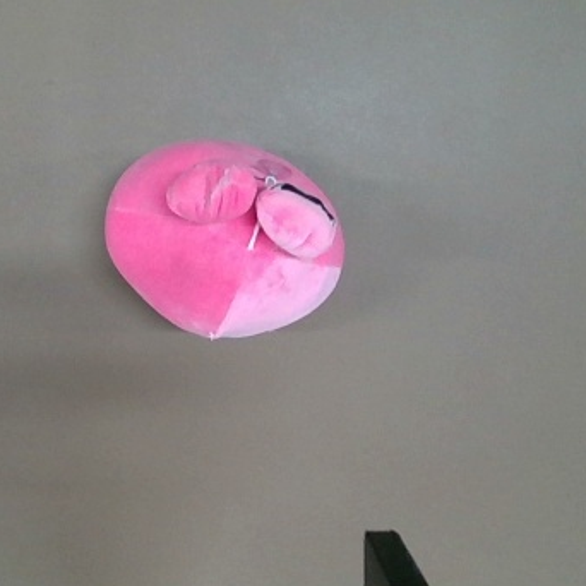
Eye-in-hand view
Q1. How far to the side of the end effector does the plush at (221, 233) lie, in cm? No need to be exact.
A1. 2 right

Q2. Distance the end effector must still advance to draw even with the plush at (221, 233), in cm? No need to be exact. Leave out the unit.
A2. 29

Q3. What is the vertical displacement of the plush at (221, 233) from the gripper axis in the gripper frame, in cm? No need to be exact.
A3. 7 up

